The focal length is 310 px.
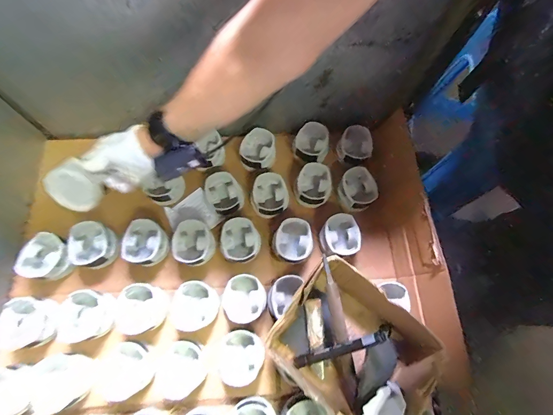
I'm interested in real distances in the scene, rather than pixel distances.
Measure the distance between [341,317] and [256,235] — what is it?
196mm

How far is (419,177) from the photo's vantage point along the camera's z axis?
61.6cm

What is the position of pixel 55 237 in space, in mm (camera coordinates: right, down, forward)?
(-391, 53, 540)

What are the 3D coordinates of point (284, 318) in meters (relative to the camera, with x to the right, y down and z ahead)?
(0.011, 0.153, 0.419)

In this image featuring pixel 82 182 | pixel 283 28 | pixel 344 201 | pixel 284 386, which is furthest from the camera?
pixel 344 201

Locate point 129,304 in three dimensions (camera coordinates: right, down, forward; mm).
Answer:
(-242, 160, 504)

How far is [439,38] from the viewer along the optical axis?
0.450 m

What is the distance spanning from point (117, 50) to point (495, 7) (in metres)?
0.521

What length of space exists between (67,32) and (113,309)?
47.3 cm

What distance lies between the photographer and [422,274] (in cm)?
54.4

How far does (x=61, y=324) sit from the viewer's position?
1.656ft

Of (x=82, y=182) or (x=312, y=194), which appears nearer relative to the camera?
(x=82, y=182)

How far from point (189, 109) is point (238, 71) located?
88mm

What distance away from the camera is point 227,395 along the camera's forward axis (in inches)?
19.72

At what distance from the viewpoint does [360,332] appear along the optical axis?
48.9 cm

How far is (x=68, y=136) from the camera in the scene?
63.4 centimetres

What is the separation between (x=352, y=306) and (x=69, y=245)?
498mm

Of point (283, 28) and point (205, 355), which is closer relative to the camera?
point (283, 28)

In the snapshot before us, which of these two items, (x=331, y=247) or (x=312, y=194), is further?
(x=312, y=194)

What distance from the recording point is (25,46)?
50.0cm

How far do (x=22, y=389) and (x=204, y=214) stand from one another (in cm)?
39.5

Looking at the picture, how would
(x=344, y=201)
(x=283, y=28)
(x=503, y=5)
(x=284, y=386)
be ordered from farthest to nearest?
1. (x=344, y=201)
2. (x=284, y=386)
3. (x=503, y=5)
4. (x=283, y=28)

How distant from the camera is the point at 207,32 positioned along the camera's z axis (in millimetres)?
423
